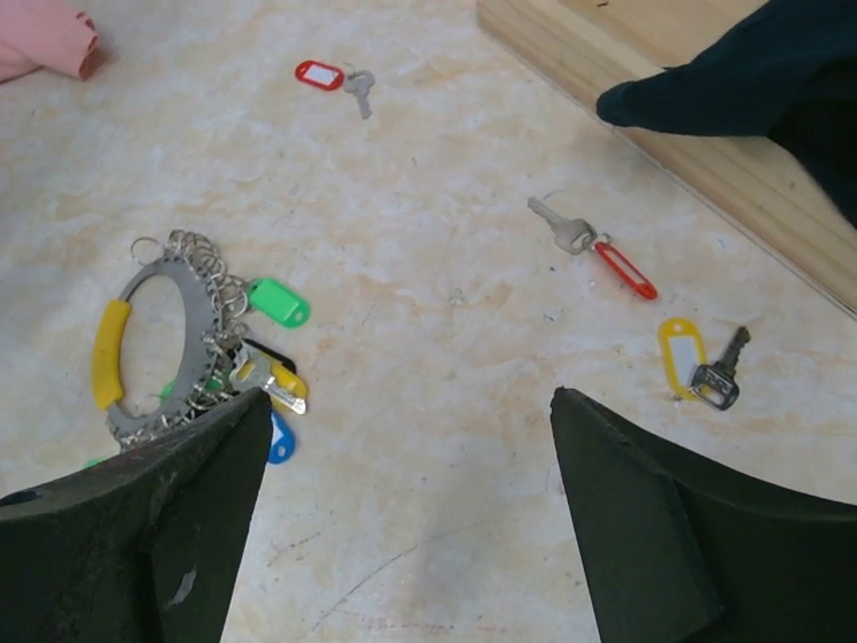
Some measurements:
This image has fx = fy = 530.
Would a block dropped immediately to the image-left of the red tag @ (x=326, y=77) crowd the space between the red tag @ (x=326, y=77) and the yellow grip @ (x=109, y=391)?
[1] yes [2] no
[1]

Reading the photo left to right like a line of English text, do you come to the yellow grip before or after the photo's centre?
[1] before [2] after
[1]

Would turning the camera to the right make the green-tagged key @ (x=269, y=295) drift toward the edge of the frame?
[1] no [2] yes
[2]

